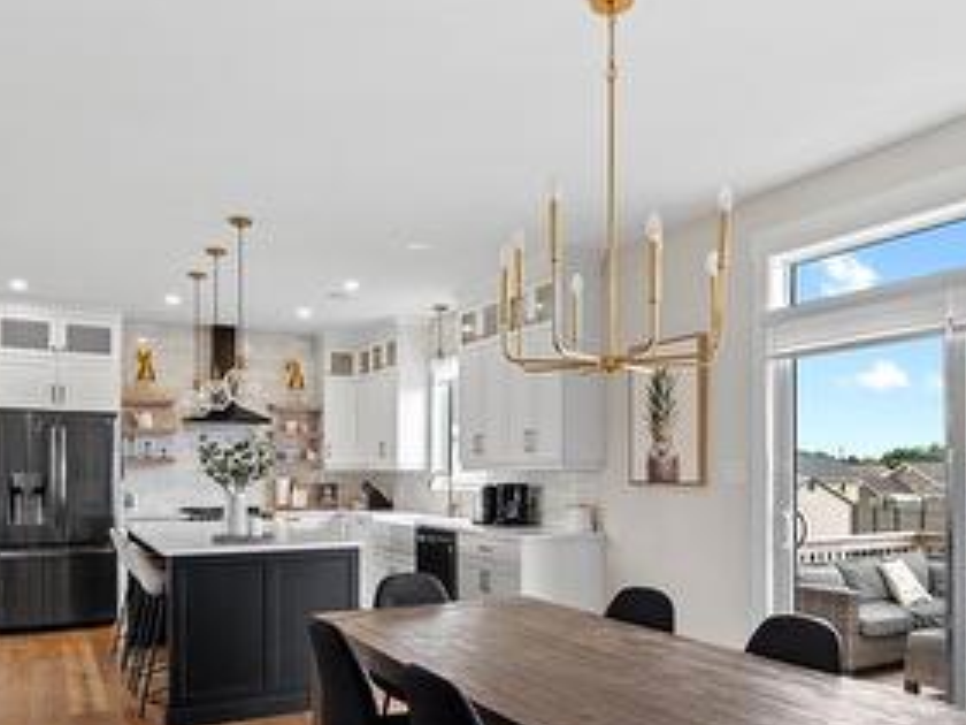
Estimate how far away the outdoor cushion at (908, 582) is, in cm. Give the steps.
Opposite edges: (884, 558), (919, 605)
True span: about 28.6 cm
Apparent span = sqrt((919 - 884)^2 + (605 - 558)^2) = 59 px
Focal length: about 810 px
Distance = focal length * true span / apparent span = 810 * 28.6 / 59 = 392.6 cm
